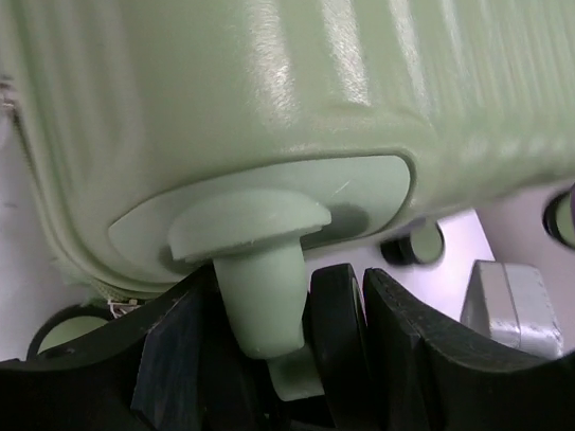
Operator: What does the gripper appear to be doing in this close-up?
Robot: Gripping a pale green part
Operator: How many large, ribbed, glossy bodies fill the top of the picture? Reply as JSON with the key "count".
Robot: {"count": 1}
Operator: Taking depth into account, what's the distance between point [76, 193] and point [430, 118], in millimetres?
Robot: Roughly 119 millimetres.
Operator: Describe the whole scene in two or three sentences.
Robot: A large, glossy pale green object with a ribbed surface fills the upper part of the view. Below it, black gripper fingers are around a pale green part with a wide, rounded top. Round green pieces with black rims and a grey block-like object can be seen against a pale, purplish background.
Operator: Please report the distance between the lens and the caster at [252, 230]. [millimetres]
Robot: Roughly 105 millimetres.
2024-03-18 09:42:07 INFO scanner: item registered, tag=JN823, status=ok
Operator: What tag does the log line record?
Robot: JN823
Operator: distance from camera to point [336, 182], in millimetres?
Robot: Roughly 117 millimetres.
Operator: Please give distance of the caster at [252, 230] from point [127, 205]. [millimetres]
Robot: Roughly 35 millimetres.
